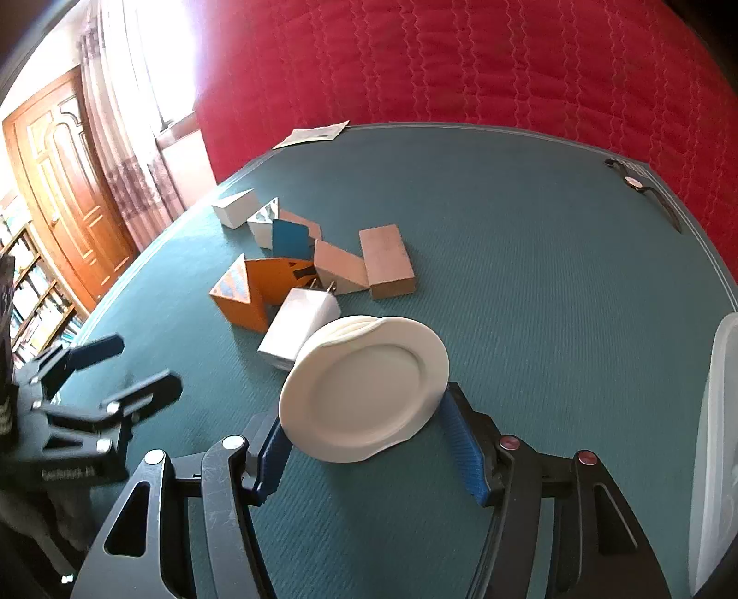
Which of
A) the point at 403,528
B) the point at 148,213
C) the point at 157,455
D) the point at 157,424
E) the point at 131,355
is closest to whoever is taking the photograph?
the point at 157,455

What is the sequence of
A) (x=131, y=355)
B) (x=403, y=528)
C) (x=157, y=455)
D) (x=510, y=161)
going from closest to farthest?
1. (x=157, y=455)
2. (x=403, y=528)
3. (x=131, y=355)
4. (x=510, y=161)

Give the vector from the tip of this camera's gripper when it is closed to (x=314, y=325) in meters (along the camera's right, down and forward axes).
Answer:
(-0.029, -0.030, 0.014)

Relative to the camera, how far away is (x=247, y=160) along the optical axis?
714mm

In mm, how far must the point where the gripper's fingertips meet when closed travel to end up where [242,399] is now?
74

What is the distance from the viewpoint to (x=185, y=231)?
319 millimetres

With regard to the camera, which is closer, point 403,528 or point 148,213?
point 403,528

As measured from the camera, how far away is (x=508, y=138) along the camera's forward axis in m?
0.357

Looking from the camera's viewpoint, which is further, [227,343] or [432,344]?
[227,343]

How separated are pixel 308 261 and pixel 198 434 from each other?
0.398 ft

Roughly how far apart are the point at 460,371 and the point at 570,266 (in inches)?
4.75

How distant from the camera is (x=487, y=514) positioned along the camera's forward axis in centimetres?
8.7

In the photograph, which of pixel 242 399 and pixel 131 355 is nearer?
pixel 242 399

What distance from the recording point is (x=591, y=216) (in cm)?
20.1

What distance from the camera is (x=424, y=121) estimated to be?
462 mm

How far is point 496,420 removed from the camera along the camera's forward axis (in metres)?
0.114

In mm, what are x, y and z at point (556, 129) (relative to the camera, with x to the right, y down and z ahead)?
(346, -341, 363)

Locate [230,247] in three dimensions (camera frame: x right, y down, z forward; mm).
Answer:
(-139, -66, 257)

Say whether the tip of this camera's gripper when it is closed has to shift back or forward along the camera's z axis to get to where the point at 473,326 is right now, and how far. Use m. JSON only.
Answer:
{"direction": "forward", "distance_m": 0.020}

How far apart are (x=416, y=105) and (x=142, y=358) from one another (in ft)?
1.957

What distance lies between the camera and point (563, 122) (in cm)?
34.5

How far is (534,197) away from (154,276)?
16.55 inches

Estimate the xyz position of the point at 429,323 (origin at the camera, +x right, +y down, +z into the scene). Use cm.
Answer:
(3.3, 0.6, 15.6)

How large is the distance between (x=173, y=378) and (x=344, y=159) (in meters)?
0.353

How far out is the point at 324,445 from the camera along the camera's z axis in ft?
0.306

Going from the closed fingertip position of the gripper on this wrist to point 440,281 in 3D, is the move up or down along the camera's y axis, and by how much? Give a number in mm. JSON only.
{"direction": "up", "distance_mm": 56}

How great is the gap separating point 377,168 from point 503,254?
8.15 inches
